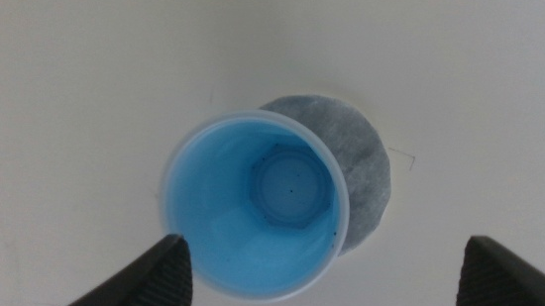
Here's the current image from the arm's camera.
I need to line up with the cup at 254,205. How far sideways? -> Roughly 33 mm left.
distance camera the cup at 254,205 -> About 243 mm.
